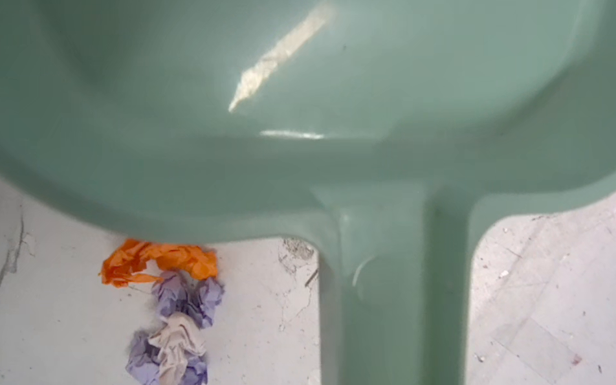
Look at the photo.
Depth reading at pixel 170,254 (centimeters)? Answer: 21.1
the depth at pixel 1,332 (centimeters)? Answer: 25.2
Do you think pixel 88,288 or pixel 550,339 is closer to the camera? Answer: pixel 550,339
How far off is pixel 571,239 from whoever took this picture (centimeters)? Answer: 18.8
